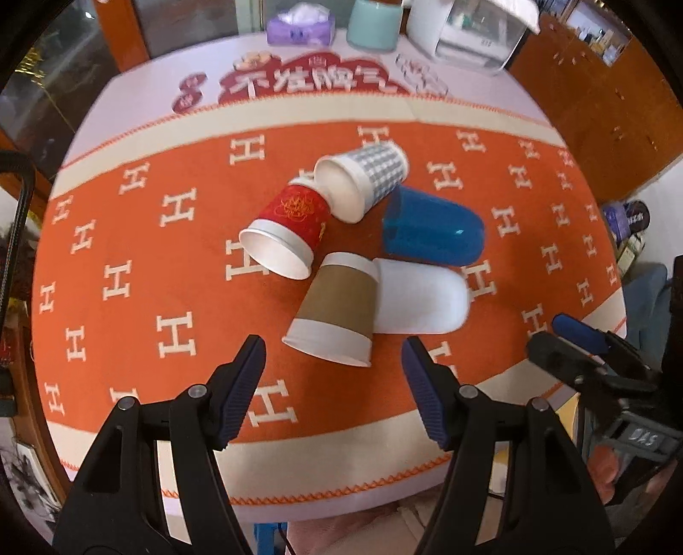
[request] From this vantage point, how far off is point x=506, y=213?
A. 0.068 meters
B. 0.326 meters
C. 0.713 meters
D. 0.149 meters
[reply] B
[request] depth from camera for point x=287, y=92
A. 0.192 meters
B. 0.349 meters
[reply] B
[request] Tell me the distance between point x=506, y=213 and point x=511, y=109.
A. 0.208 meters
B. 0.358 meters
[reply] B
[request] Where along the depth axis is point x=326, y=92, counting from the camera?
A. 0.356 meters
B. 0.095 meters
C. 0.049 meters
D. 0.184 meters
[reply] A
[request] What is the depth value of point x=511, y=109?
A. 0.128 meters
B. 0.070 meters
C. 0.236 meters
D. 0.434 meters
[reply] D
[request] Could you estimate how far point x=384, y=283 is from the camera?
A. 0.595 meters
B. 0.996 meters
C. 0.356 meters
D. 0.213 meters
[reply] D
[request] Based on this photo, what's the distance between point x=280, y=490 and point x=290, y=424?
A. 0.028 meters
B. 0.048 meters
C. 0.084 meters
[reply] C
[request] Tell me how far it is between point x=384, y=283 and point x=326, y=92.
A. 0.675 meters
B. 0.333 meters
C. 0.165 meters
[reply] B
